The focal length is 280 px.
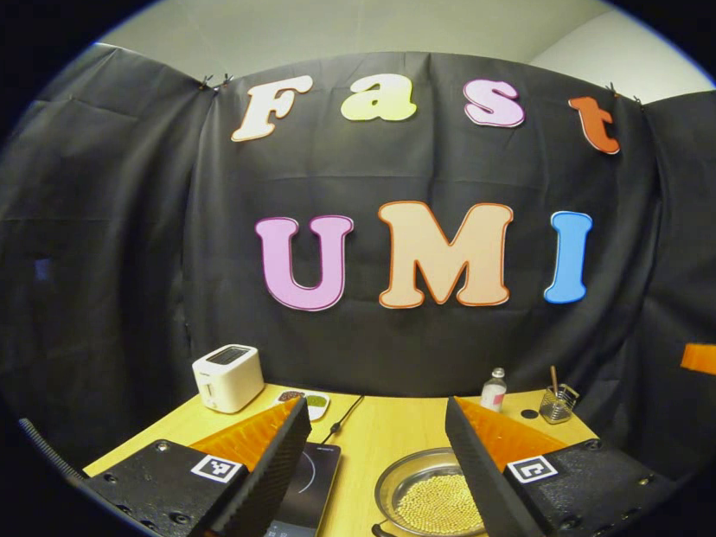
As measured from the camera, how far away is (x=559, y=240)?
579 millimetres

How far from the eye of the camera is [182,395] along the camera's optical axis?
798 mm

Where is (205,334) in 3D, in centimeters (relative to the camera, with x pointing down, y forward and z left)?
(25.2, 83.9, 53.9)

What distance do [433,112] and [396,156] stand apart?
0.633 ft

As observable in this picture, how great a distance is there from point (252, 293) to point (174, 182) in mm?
547

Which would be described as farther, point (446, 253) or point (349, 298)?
point (349, 298)

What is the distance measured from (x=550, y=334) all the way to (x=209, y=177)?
1.22 m

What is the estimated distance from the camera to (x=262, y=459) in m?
0.07

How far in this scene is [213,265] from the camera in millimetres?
824

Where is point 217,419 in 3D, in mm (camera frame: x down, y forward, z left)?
(443, 558, 383)

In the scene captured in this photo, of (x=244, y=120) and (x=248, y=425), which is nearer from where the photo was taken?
(x=248, y=425)

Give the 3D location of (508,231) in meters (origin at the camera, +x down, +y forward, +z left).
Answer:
(-0.109, 0.611, -0.371)

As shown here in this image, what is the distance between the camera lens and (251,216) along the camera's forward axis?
30.95 inches

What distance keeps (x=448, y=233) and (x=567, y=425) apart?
680 mm

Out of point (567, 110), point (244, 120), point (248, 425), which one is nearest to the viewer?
point (248, 425)

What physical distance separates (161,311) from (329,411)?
67.5 cm

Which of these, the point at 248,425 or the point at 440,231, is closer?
the point at 248,425

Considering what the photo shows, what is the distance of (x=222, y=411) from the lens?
1.911ft

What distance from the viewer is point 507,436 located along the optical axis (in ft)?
0.28

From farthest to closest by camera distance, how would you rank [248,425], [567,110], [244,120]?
1. [244,120]
2. [567,110]
3. [248,425]

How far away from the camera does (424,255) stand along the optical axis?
65.0cm

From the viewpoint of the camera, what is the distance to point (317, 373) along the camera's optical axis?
0.77 m

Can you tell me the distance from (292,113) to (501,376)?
1.02 m
